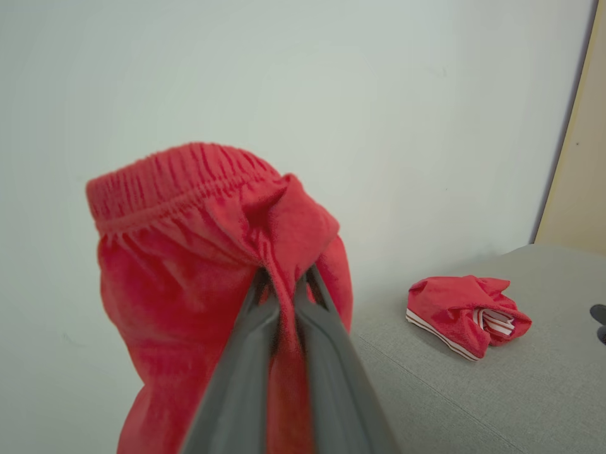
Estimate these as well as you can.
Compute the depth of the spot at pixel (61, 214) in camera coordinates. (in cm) 38.1 centimetres
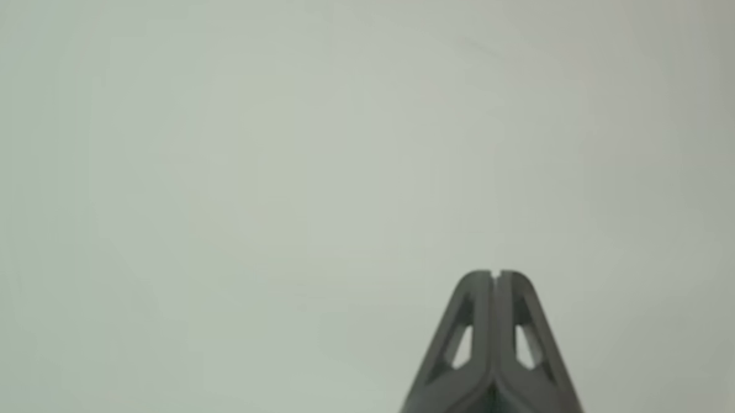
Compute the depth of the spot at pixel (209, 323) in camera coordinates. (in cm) 68.1 centimetres
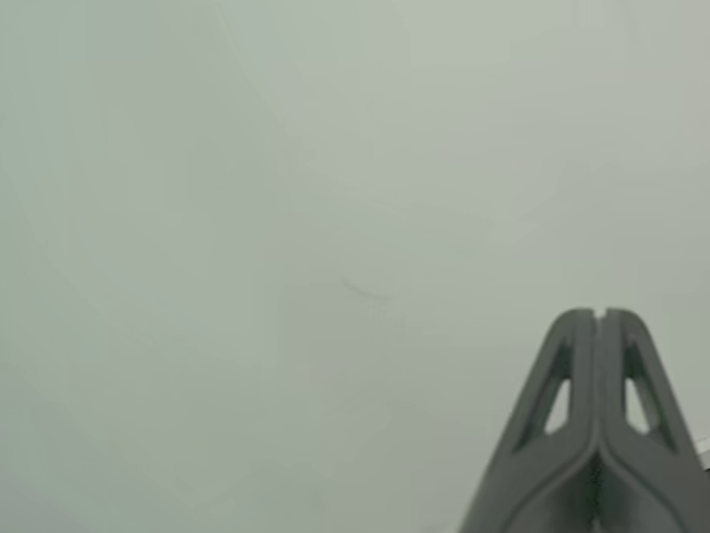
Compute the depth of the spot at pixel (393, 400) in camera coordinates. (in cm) 75.0 centimetres
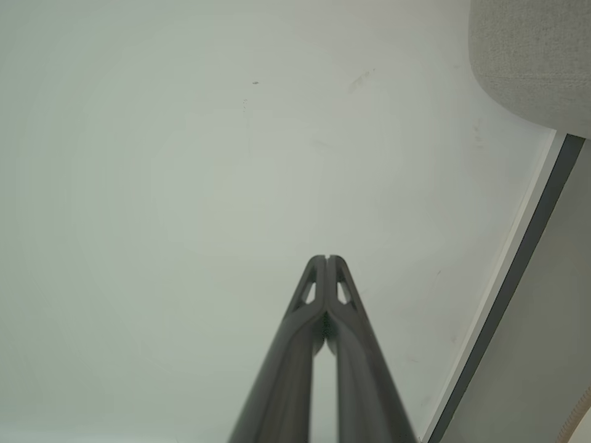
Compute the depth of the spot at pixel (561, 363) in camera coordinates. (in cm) 48.0 centimetres
